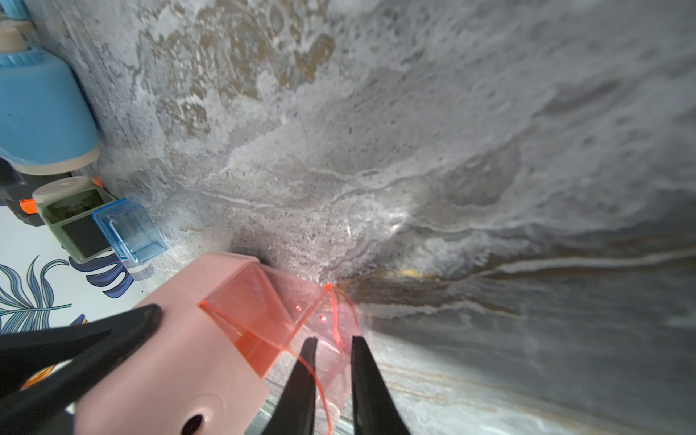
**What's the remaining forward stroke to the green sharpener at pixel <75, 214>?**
0.169 metres along the approach axis.

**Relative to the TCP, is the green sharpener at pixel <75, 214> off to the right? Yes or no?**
no

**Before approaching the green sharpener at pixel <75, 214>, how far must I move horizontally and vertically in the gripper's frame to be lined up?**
Shift 0.285 metres left and 0.031 metres down.

